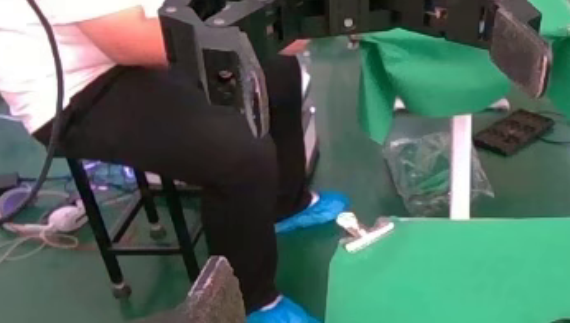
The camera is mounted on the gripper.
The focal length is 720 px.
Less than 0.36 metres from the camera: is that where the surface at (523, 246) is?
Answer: no
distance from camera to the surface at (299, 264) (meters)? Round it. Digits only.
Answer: 2.0
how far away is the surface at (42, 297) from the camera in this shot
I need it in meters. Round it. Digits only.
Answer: 2.0
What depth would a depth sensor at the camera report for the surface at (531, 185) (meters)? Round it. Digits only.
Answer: 2.1
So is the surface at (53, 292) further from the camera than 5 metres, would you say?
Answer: no
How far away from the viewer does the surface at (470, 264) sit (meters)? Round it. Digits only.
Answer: 0.8
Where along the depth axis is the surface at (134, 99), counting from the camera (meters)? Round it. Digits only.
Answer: 1.3
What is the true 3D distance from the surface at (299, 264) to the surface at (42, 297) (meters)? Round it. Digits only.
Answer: 0.7
